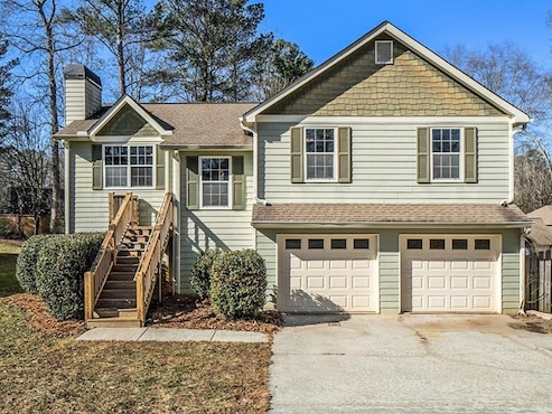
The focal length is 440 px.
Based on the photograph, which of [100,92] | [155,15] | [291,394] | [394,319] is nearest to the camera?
[291,394]

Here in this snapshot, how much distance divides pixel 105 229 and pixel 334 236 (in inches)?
277

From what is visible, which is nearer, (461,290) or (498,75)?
(461,290)

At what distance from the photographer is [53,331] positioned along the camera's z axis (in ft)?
30.3

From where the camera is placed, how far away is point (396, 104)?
37.6 feet

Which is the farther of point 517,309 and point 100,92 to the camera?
point 100,92

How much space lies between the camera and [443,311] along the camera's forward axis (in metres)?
11.3

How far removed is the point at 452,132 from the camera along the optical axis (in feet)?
37.4

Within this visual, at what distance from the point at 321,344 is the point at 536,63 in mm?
26496

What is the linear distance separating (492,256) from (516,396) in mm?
5972

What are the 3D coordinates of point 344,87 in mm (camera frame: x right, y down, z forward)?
(1826, -3177, 11537)

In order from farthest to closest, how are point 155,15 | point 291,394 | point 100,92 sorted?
1. point 155,15
2. point 100,92
3. point 291,394

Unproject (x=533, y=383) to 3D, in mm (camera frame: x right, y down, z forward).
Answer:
(3861, 2642, 6429)

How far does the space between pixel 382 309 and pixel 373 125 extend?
4816mm

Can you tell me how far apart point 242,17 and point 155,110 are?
12.8 meters

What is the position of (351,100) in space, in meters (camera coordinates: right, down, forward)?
(2.00, -2.85, 11.53)

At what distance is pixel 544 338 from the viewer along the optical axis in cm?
898

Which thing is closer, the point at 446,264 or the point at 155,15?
the point at 446,264

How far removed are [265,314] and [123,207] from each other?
4846mm

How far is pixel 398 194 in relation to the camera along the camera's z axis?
37.8ft

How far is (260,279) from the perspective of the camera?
10049 millimetres

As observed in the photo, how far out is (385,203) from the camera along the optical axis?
1148 cm

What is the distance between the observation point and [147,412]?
17.9 feet
